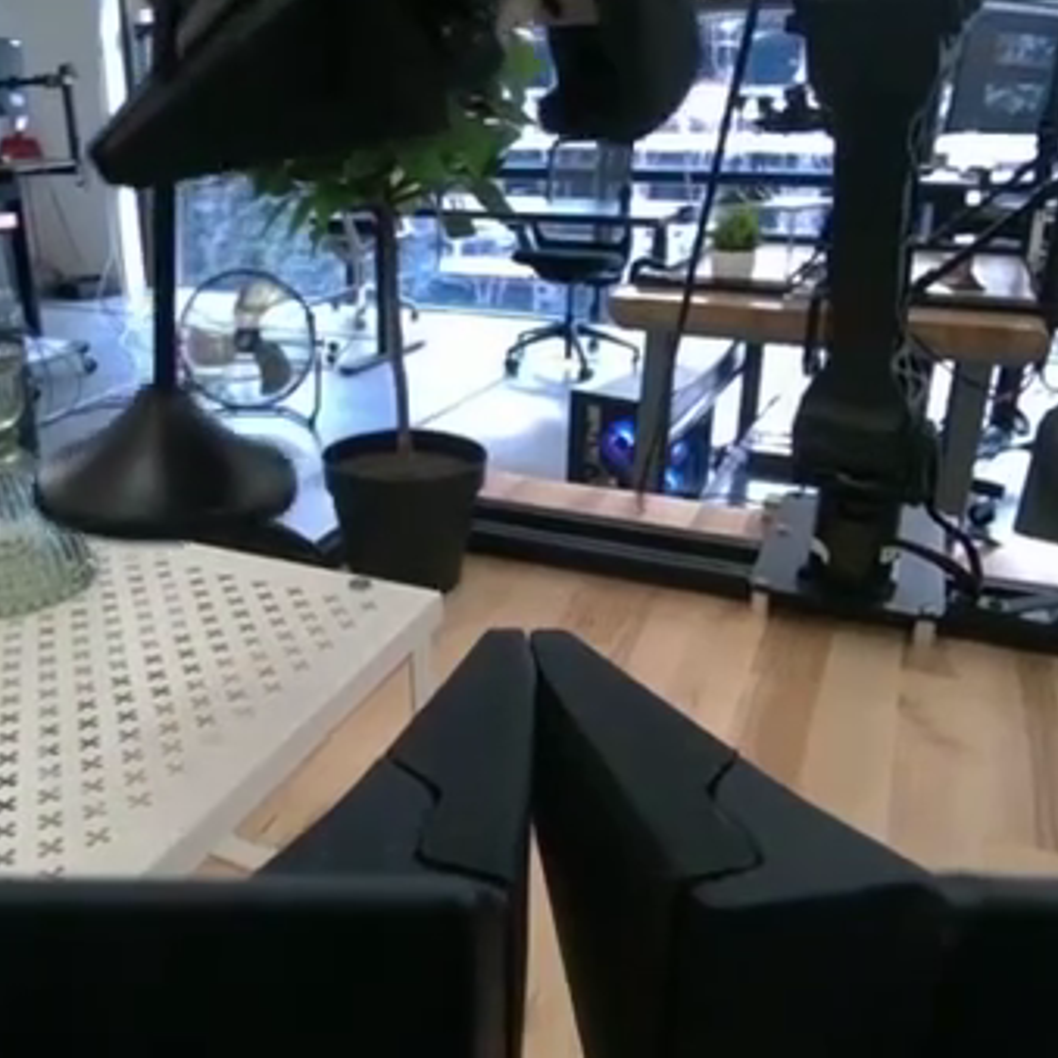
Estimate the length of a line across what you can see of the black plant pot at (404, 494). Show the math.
True size ≈ 10.7 cm
Edge pixels: (328, 488), (468, 518)
Size in the image = sqrt((468 - 328)^2 + (518 - 488)^2) = 143 px
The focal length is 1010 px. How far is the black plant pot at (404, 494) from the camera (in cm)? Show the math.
Distance from the camera = focal length * true size / size in the image = 1010 * 10.7 / 143 = 75.6 cm
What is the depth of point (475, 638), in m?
0.73
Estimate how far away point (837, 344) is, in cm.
66.0
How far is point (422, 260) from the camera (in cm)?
504.8
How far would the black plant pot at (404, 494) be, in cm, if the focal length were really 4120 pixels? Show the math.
Distance from the camera = focal length * true size / size in the image = 4120 * 10.7 / 143 = 308.3 cm
